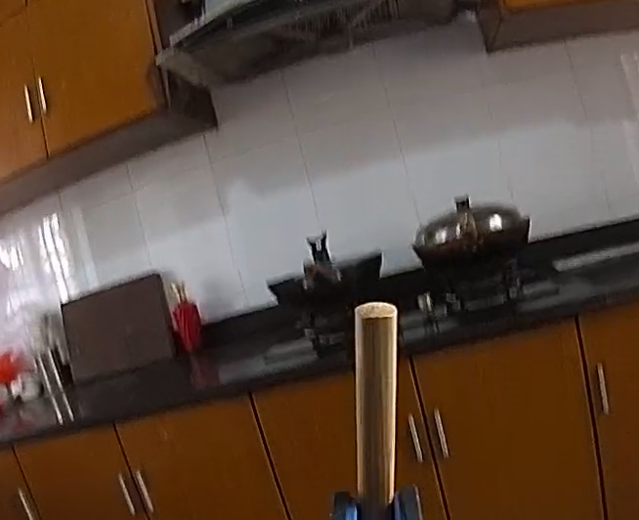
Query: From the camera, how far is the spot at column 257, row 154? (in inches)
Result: Approximately 74.3 in.
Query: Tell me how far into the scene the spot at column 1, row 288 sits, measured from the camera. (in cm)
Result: It's 210.5 cm away.
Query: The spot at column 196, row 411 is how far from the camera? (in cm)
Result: 136.1 cm, roughly.
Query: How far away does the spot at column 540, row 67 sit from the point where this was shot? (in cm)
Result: About 171.6 cm from the camera.
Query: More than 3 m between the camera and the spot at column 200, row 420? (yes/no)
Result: No
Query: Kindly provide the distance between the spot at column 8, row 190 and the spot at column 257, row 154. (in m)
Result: roughly 0.809 m
